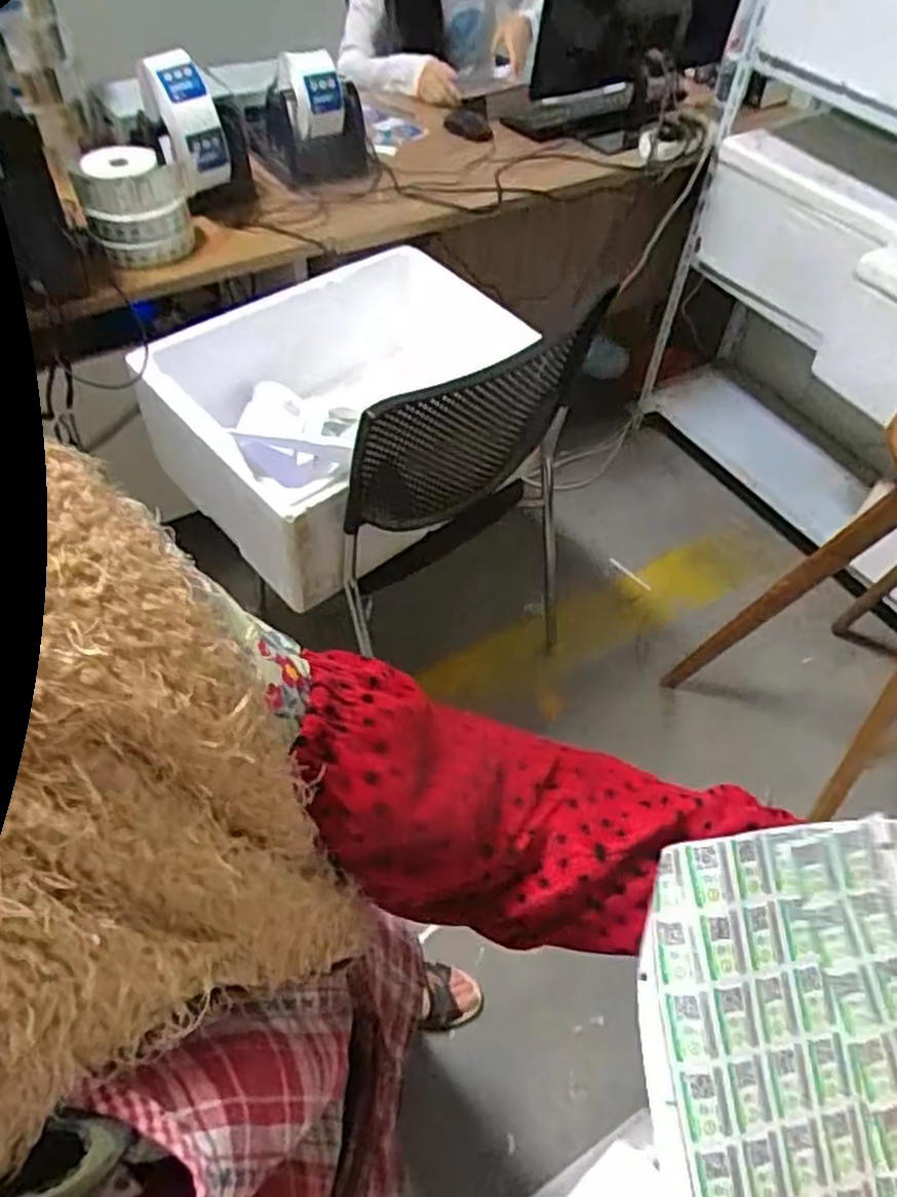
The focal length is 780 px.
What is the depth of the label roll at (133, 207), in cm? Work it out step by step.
Edges: (115, 146), (155, 267)
Physical size ≈ 19.4 cm
Apparent size = √((155 - 115)² + (267 - 146)²) = 127 px
Depth = focal length × physical size / apparent size = 780 × 19.4 / 127 = 119.1 cm
